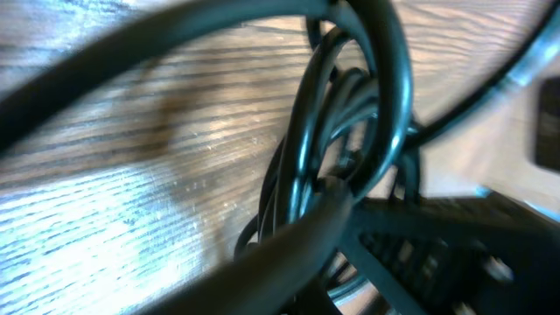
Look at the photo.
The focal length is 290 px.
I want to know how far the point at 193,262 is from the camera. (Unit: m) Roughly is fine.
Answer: 0.14 meters
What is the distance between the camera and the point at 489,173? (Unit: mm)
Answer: 818 millimeters
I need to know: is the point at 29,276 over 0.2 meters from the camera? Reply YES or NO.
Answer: NO
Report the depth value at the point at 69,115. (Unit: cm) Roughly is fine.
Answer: 8 centimeters
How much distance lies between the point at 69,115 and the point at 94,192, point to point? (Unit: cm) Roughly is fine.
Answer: 3 centimeters
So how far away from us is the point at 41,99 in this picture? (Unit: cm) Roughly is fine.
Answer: 7 centimeters
